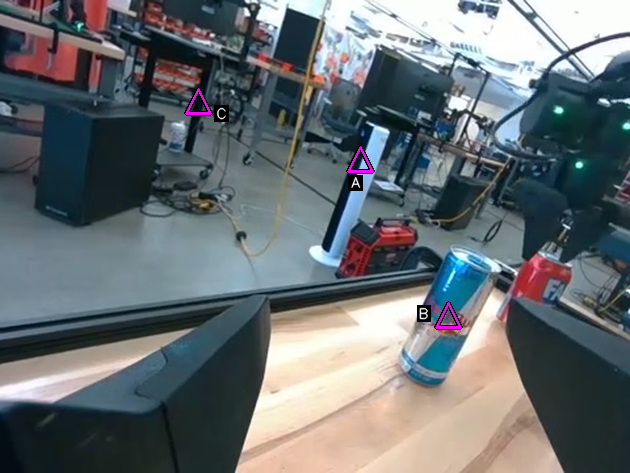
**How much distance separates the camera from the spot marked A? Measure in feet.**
around 8 feet

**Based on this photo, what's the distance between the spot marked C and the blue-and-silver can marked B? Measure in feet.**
around 11 feet

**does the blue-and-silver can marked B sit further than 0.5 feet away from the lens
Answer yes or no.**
yes

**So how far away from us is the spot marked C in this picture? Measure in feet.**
around 11 feet

